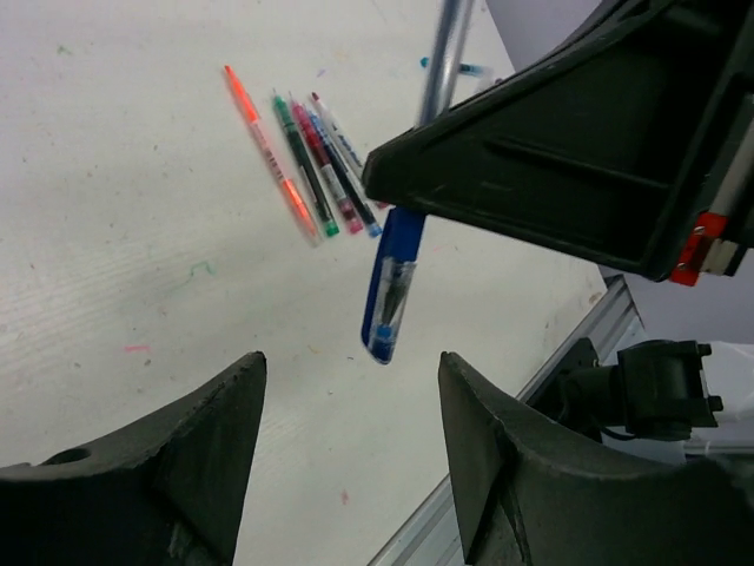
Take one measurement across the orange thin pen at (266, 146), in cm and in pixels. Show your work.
Physical span ≈ 14.3 cm
Opposite edges: (225, 67), (316, 240)
Apparent span = √((316 - 225)² + (240 - 67)²) = 195 px
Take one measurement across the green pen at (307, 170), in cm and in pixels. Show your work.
Physical span ≈ 12.0 cm
Opposite edges: (275, 93), (334, 235)
Apparent span = √((334 - 275)² + (235 - 93)²) = 154 px
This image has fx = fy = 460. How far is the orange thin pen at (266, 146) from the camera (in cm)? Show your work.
Distance from the camera = focal length · physical span / apparent span = 460 · 14.3 / 195 = 33.7 cm
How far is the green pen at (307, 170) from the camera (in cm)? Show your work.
Distance from the camera = focal length · physical span / apparent span = 460 · 12.0 / 154 = 35.8 cm
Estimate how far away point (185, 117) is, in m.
0.30
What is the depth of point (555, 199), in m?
0.13
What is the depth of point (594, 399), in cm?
45.9
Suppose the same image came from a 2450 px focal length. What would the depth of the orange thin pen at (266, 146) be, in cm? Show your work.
Distance from the camera = focal length · physical span / apparent span = 2450 · 14.3 / 195 = 179.7 cm
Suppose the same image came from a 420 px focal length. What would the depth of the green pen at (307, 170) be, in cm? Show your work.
Distance from the camera = focal length · physical span / apparent span = 420 · 12.0 / 154 = 32.7 cm
